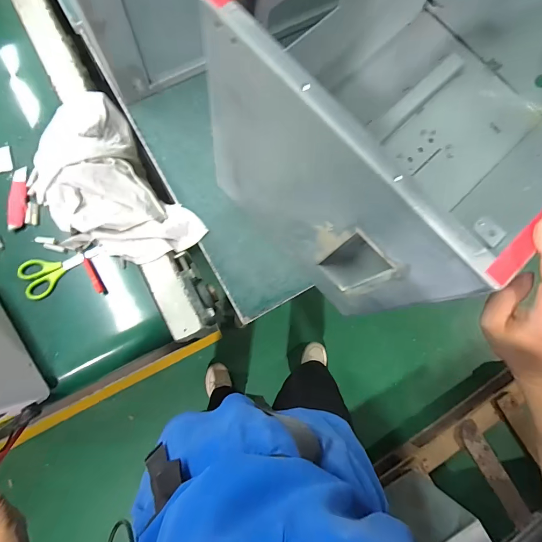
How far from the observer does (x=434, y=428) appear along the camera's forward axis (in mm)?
1179

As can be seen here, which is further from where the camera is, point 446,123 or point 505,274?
point 446,123

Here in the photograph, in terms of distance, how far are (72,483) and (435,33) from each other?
1491mm

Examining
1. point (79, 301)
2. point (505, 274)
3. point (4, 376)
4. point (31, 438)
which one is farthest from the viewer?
point (31, 438)

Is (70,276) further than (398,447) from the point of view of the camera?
No

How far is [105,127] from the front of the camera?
0.539m

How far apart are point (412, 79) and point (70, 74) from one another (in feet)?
1.910

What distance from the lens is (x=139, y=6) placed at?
459 millimetres

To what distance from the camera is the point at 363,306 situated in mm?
442

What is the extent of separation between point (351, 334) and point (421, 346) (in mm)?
255

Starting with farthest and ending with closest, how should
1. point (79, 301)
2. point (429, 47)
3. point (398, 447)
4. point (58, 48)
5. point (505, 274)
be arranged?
point (398, 447)
point (429, 47)
point (58, 48)
point (79, 301)
point (505, 274)

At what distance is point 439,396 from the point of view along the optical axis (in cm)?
121.5

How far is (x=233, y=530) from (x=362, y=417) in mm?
1148

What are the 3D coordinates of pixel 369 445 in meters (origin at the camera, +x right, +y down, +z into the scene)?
(0.355, 0.639, 1.210)

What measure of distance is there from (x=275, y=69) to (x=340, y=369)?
45.47 inches

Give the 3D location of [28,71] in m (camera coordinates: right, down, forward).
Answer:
(-0.421, -0.342, 0.575)

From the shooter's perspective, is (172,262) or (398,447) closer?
(172,262)

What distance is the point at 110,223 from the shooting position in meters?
0.493

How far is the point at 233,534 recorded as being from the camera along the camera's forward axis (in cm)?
21.2

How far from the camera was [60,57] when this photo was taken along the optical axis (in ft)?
1.824

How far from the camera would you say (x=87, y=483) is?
1.015 metres

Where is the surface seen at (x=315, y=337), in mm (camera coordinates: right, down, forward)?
(160, 253, 1239)

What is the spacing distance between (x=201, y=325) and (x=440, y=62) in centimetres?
62.2
